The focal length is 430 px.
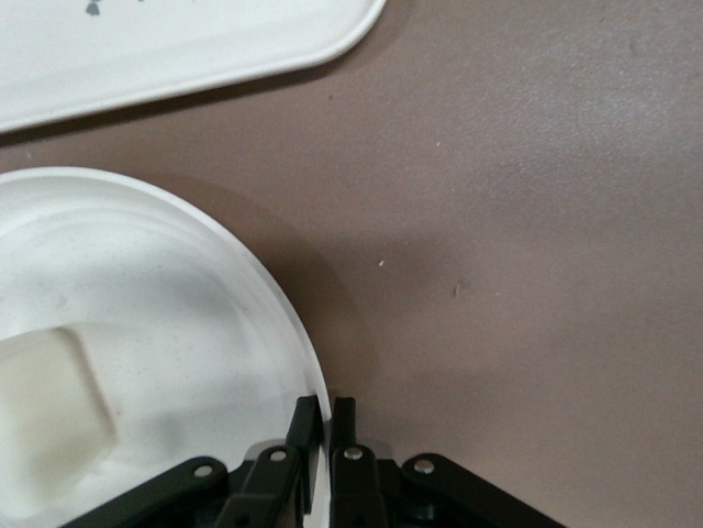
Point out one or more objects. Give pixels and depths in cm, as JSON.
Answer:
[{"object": "bun", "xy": [45, 402], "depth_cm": 18.6}, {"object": "plate", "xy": [165, 276], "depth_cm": 16.7}]

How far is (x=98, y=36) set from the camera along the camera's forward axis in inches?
6.21

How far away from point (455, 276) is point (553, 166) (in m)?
0.052

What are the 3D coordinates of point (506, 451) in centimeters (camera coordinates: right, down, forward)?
(6.1, 7.4, 16.7)

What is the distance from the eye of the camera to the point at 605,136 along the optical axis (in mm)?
145

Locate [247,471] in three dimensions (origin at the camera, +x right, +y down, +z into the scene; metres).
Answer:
(-0.030, 0.057, 0.117)

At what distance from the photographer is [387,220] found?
0.522 ft

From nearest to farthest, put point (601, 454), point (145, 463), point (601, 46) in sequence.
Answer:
point (601, 46) → point (601, 454) → point (145, 463)

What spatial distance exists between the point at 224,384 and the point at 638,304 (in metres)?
0.161

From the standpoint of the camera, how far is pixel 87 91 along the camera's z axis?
0.526ft

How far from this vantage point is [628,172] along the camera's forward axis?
146 mm

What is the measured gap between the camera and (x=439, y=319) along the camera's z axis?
0.533 feet

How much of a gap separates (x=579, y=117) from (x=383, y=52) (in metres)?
0.071

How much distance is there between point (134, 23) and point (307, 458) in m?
0.164

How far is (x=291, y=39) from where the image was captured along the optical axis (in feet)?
0.486

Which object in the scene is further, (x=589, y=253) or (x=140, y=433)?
(x=140, y=433)

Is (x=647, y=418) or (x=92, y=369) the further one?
(x=92, y=369)

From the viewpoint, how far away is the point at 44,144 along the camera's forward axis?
17.1cm
